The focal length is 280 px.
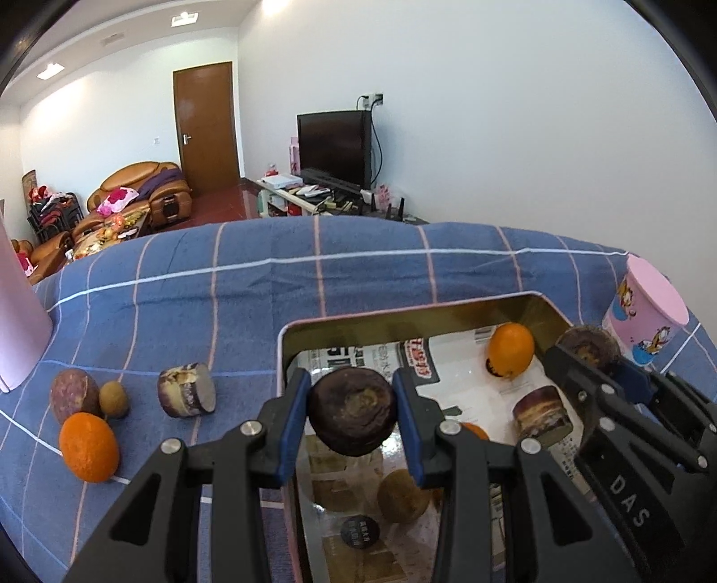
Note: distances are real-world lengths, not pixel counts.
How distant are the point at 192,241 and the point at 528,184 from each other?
105.8 cm

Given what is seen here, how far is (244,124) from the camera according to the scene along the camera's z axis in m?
2.995

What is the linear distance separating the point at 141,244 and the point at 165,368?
0.458 ft

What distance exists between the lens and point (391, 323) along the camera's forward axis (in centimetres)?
17.6

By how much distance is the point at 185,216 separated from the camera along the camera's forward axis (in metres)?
2.561

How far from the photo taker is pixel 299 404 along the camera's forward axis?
0.094 m

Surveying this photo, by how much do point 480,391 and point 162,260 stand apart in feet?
0.938

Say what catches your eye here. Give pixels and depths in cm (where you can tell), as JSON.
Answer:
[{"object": "gold tin tray", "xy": [403, 314], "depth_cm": 17.2}, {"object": "brownish round fruit", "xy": [401, 496], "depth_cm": 10.0}, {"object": "pink jug", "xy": [18, 323]}, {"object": "purple-brown fruit", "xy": [74, 402]}, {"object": "small kiwi-like fruit", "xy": [114, 398]}, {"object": "partly hidden orange", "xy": [475, 431]}]

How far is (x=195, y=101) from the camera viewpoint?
8.448 ft

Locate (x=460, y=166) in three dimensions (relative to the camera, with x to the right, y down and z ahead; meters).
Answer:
(0.473, -0.605, 1.003)

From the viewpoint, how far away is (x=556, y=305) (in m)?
0.221

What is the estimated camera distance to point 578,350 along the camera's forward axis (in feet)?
0.339

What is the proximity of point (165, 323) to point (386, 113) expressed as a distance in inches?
58.16

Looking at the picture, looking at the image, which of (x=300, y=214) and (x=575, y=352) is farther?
(x=300, y=214)

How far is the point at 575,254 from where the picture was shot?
0.227m

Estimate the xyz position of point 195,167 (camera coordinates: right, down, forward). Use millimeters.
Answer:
(-2263, -2032, 3148)

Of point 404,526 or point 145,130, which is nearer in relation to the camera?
point 404,526

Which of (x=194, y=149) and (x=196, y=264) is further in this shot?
(x=194, y=149)
